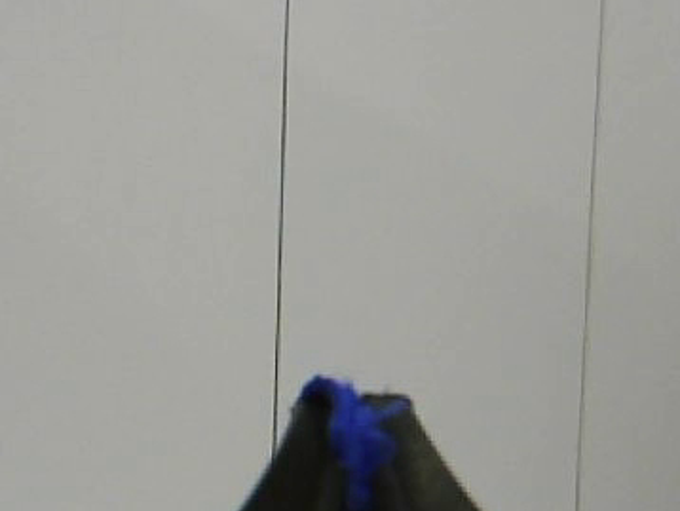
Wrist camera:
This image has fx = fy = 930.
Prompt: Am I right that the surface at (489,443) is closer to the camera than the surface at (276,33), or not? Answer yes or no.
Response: no

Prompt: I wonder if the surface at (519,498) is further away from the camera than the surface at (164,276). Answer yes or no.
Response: yes

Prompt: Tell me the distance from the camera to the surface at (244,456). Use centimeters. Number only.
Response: 101.7

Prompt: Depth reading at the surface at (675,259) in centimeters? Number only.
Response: 129.1

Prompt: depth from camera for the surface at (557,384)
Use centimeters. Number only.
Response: 121.2

